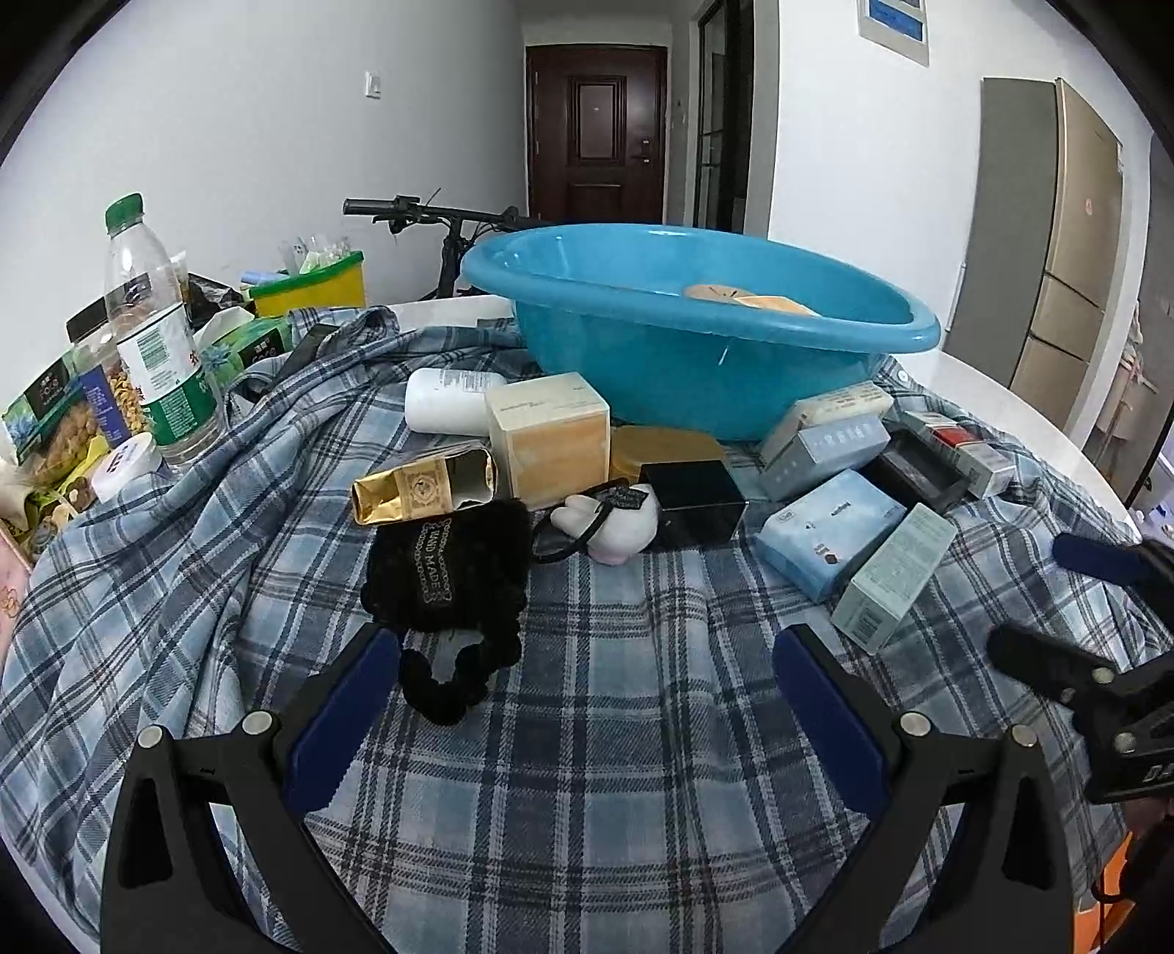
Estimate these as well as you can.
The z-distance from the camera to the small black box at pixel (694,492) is 18.7 cm.
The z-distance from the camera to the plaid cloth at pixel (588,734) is 13.8 cm.
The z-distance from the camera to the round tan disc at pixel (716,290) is 38.3 cm.
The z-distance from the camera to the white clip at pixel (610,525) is 17.5 cm.
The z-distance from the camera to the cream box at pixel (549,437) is 19.8 cm.
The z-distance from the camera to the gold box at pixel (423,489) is 15.9 cm.
